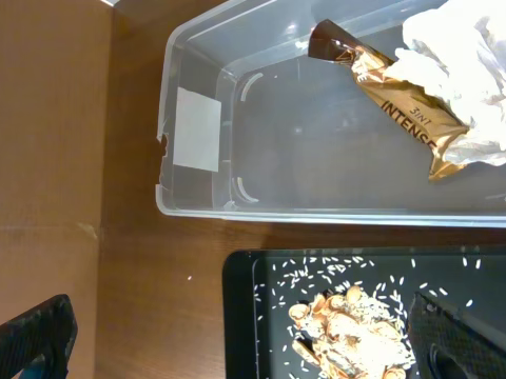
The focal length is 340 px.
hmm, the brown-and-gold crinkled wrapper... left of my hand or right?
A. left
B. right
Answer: B
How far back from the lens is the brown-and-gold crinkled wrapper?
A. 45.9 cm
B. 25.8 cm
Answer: B
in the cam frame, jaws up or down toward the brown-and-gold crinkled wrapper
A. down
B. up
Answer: B
